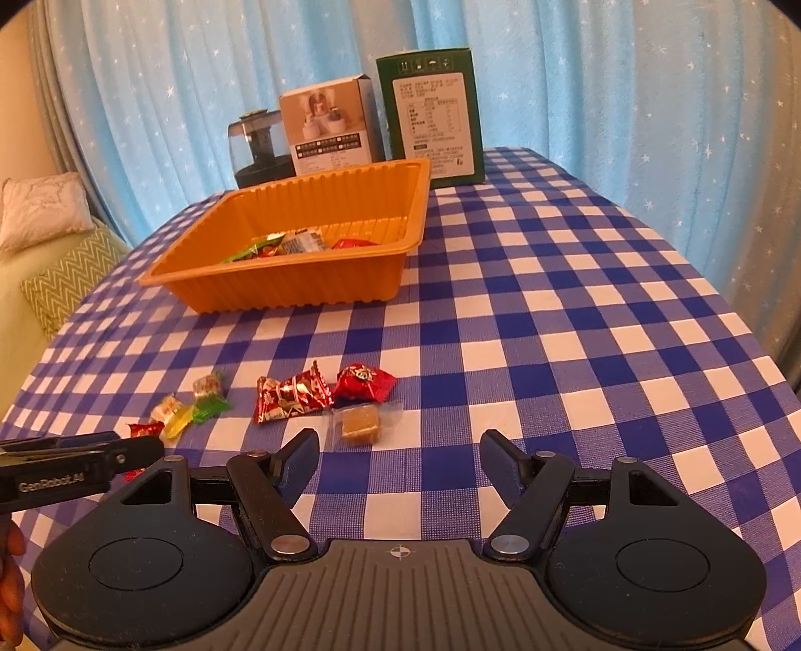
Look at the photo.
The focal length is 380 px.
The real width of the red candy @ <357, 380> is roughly 21 mm.
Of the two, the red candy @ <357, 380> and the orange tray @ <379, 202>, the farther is the orange tray.
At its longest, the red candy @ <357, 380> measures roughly 35 mm.
